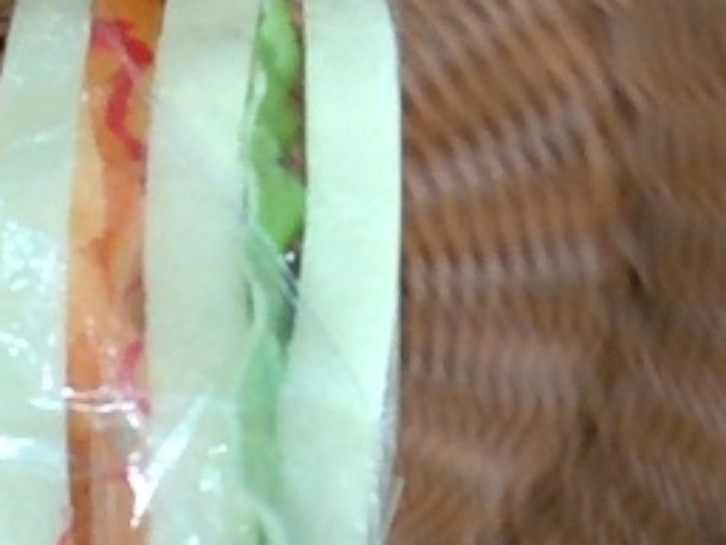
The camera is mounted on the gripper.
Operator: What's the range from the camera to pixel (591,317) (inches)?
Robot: 9.0 in
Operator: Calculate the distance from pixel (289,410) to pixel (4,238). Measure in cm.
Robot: 3.5 cm
